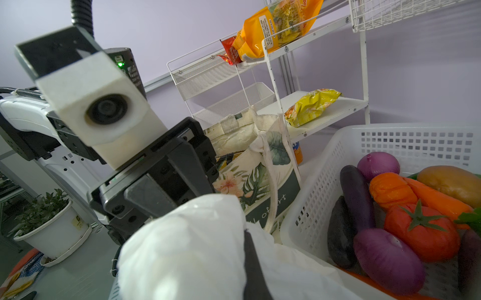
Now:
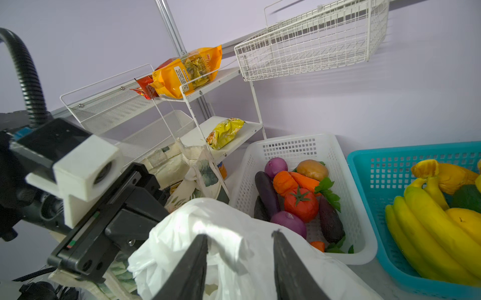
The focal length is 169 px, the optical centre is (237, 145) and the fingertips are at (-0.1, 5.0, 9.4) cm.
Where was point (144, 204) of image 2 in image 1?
[185, 165]
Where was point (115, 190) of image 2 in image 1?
[163, 141]
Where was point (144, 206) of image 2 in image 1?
[184, 168]
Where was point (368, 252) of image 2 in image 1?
out of view
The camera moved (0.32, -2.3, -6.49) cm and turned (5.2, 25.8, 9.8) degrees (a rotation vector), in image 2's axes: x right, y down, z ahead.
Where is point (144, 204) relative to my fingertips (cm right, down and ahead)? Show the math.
Match in image 1: (185, 165)
Lens distortion: small
Corrected for the turn = (185, 165) rotated by (-5.2, -25.8, -9.8) degrees = (86, 209)
Shift in x = 86 - 144 = -58 px
Pixels from centre = 86 - 237 = -151 px
Depth = (focal length * move right - pixels from centre * move ahead) / shift = (169 * 0.32 - (-151) * (-6.49)) / (-58) = (54.08 - 979.99) / (-58) = -925.91 / (-58) = 16.0 cm
Right of the camera ≈ -8.8 cm
Down from the camera ≈ 5.3 cm
From the fingertips = (right, down, depth) - fingertips = (-8.8, 5.3, 16.0) - (-0.1, 5.0, 9.4) = (-8.7, 0.3, 6.6) cm
If I closed now, would that point be between the fingertips? no
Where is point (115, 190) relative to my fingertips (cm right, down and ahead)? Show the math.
Match in image 1: (163, 141)
Lens distortion: small
Corrected for the turn = (163, 141) rotated by (-5.2, -25.8, -9.8) degrees = (41, 185)
Shift in x = 41 - 115 = -74 px
Pixels from centre = 41 - 237 = -196 px
Depth = (focal length * move right - pixels from centre * move ahead) / shift = (169 * 0.32 - (-196) * (-6.49)) / (-74) = (54.08 - 1272.04) / (-74) = -1217.96 / (-74) = 16.5 cm
Right of the camera ≈ -12.0 cm
Down from the camera ≈ 4.1 cm
From the fingertips = (right, down, depth) - fingertips = (-12.0, 4.1, 16.5) - (-0.1, 5.0, 9.4) = (-11.9, -0.9, 7.1) cm
If I closed now, would that point be between the fingertips? no
